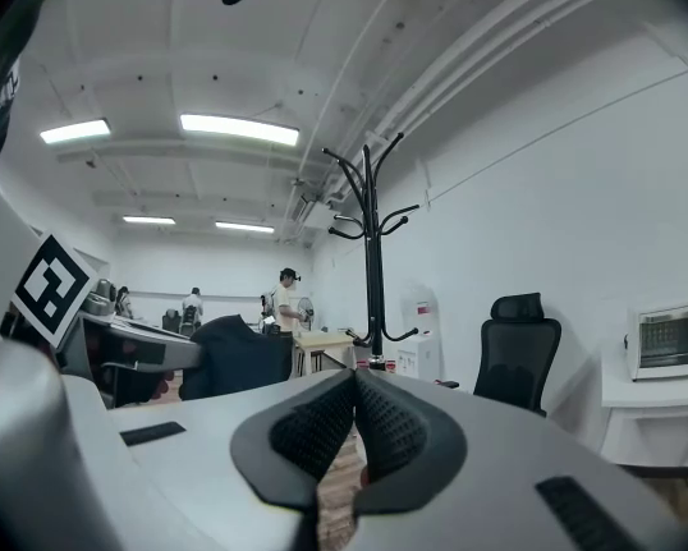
Camera distance of the coat stand at pixel (x=375, y=252)? Round it. 0.6 metres
So how far away from us is the held cloth at pixel (x=233, y=357) in this picture? Round it. 0.2 metres
Give me the difference in range between the point at (x=274, y=313) and the point at (x=526, y=269), the first being farther. Round it. 1.6 metres
how far the coat stand at pixel (x=375, y=252) from the held cloth at pixel (x=233, y=357)
Round it. 0.5 metres
Compute the depth difference, the point at (x=198, y=161) minus the point at (x=476, y=267). Round it. 1.1 metres
